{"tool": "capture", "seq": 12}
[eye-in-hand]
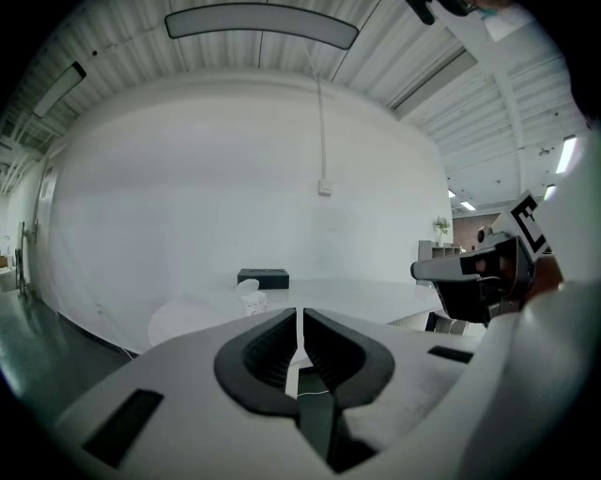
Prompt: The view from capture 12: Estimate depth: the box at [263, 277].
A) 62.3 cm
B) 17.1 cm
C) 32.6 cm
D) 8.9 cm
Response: A) 62.3 cm

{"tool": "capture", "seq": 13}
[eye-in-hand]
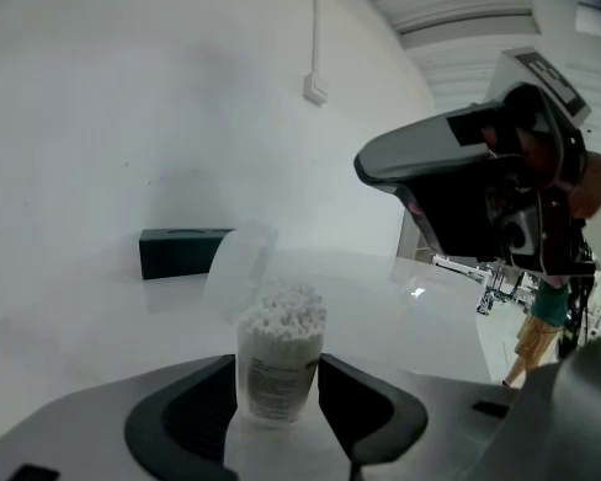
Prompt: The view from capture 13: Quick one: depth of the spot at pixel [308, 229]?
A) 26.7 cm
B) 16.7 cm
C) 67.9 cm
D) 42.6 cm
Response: C) 67.9 cm

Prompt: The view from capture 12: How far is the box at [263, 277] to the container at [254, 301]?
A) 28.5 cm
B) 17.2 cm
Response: A) 28.5 cm

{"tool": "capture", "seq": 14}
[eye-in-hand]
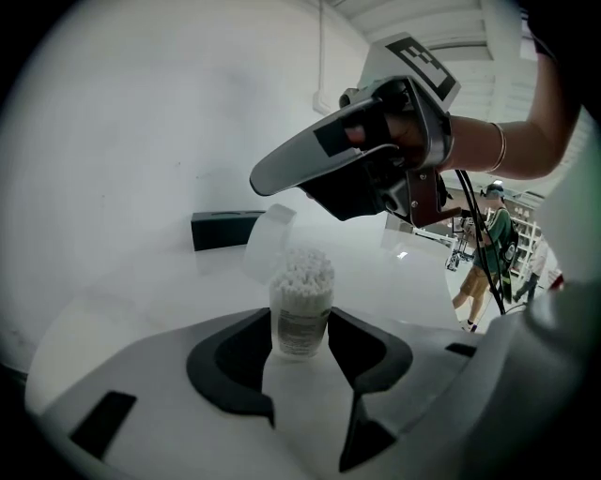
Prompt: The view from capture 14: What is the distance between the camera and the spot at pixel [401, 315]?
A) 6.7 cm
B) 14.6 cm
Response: B) 14.6 cm

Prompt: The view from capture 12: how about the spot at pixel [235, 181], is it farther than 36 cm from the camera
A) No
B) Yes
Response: B) Yes

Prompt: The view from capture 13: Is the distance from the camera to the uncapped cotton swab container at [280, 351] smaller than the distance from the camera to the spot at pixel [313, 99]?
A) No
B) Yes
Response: B) Yes

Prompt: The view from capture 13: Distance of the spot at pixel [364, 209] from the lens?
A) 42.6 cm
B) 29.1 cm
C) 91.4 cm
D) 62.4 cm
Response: C) 91.4 cm

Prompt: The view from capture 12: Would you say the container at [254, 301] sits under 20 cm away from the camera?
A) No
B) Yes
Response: A) No

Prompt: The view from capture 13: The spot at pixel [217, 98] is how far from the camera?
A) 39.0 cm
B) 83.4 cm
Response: A) 39.0 cm

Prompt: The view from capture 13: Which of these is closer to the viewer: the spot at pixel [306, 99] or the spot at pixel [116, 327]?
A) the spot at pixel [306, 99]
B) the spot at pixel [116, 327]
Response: B) the spot at pixel [116, 327]

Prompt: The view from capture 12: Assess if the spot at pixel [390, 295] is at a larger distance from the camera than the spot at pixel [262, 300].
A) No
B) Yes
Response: B) Yes

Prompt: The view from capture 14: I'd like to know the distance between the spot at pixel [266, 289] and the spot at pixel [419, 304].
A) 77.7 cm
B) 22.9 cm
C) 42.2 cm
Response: B) 22.9 cm

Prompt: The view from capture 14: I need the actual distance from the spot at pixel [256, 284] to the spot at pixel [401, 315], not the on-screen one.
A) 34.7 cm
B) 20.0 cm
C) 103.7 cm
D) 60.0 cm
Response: B) 20.0 cm

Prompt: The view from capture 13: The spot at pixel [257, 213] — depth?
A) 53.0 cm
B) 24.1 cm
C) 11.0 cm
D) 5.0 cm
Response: A) 53.0 cm

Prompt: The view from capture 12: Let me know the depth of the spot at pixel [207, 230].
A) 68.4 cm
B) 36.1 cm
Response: A) 68.4 cm

